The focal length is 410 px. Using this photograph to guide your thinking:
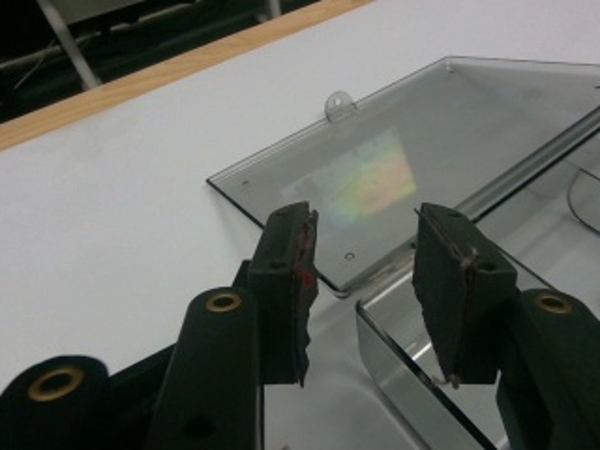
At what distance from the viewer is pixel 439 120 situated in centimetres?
23.5

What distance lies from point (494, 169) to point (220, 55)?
0.25m

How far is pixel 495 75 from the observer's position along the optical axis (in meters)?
0.26

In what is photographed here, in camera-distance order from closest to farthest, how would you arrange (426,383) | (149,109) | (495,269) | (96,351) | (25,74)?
(495,269)
(426,383)
(96,351)
(149,109)
(25,74)

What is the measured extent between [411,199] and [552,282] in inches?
2.81

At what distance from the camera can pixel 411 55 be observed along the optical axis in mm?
287

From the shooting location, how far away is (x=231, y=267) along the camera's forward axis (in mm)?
185

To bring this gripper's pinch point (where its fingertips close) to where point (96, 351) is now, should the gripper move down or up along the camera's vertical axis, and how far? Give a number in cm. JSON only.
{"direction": "down", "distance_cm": 4.9}

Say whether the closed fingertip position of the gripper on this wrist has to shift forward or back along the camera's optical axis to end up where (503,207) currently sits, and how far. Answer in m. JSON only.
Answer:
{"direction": "forward", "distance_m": 0.025}

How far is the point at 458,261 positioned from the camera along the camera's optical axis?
7.5 cm

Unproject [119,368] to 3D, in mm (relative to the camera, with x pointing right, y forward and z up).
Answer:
(-70, 161, -55)

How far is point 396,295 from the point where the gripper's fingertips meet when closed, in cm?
2.6

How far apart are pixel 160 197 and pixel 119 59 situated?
1692 millimetres

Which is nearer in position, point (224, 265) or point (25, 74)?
point (224, 265)

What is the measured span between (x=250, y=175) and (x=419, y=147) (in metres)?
0.09

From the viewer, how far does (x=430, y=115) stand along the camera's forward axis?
239mm

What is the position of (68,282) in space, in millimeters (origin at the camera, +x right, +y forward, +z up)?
(-105, 192, -26)

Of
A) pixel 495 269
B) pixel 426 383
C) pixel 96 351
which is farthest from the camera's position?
pixel 96 351

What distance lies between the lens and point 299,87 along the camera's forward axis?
27.6 cm

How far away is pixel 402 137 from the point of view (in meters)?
0.23

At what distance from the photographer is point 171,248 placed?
0.648 feet

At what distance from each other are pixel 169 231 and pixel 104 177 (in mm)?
65

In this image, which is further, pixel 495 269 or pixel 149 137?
pixel 149 137

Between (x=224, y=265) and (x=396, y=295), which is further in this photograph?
(x=224, y=265)

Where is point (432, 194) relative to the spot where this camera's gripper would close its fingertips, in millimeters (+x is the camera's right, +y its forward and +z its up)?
(49, 88, 18)

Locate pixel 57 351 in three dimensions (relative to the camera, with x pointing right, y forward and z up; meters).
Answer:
(-0.098, 0.170, -0.051)

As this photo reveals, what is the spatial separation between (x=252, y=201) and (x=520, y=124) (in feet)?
0.52
